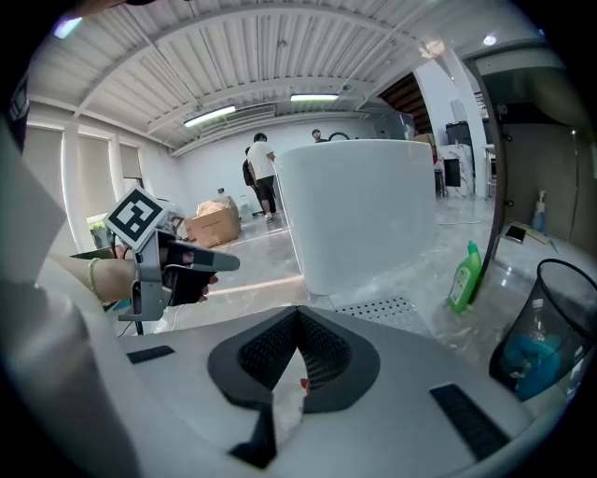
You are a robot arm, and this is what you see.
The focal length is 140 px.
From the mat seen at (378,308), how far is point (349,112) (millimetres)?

5286 millimetres

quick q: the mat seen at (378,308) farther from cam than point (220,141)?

No

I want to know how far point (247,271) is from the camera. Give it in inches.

37.4 inches

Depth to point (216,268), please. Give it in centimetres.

18.3 centimetres

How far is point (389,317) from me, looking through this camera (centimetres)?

38.2 centimetres

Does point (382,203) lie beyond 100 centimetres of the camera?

No

